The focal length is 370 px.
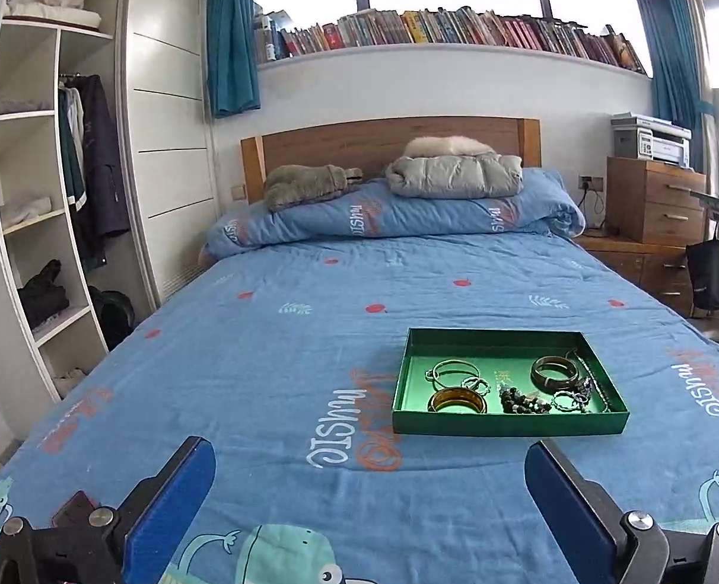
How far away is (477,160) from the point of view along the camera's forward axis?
1.375m

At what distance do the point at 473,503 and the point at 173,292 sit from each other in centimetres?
159.2

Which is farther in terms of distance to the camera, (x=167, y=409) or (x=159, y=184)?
(x=159, y=184)

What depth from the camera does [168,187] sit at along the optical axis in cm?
151.0

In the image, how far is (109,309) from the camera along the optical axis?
130.4 centimetres

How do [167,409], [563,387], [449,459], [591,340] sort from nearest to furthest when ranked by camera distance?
1. [449,459]
2. [563,387]
3. [167,409]
4. [591,340]

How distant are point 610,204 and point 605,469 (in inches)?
76.46

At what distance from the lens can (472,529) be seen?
0.903ft

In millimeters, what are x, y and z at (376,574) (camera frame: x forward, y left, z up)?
(247, -13, -243)

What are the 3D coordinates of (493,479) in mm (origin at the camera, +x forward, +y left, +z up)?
(324, -139, -192)

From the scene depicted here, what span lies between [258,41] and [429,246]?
5.075 ft

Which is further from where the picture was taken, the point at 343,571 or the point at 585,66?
the point at 585,66

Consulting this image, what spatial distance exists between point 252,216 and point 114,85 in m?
0.903

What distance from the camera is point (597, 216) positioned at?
1.746 m

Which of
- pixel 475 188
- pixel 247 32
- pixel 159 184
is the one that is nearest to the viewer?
pixel 475 188

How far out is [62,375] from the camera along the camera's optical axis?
1202mm

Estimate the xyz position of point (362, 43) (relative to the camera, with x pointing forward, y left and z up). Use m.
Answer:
(1.640, -0.007, 1.348)

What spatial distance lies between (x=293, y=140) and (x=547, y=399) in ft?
5.826

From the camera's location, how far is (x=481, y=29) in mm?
1519

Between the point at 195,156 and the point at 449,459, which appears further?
the point at 195,156

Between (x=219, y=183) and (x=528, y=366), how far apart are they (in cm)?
196.4

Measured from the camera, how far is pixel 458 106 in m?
1.685

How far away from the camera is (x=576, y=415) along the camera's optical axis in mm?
353
